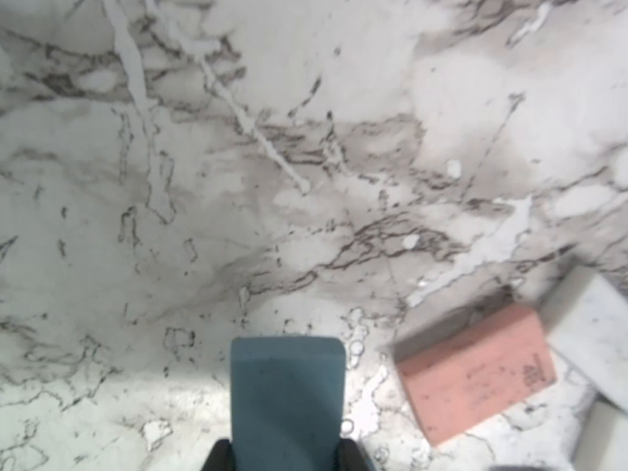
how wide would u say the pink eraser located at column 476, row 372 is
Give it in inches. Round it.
approx. 1 inch

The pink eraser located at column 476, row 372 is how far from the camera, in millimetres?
approx. 117 millimetres

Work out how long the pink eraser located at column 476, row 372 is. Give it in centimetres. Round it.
approx. 4 centimetres

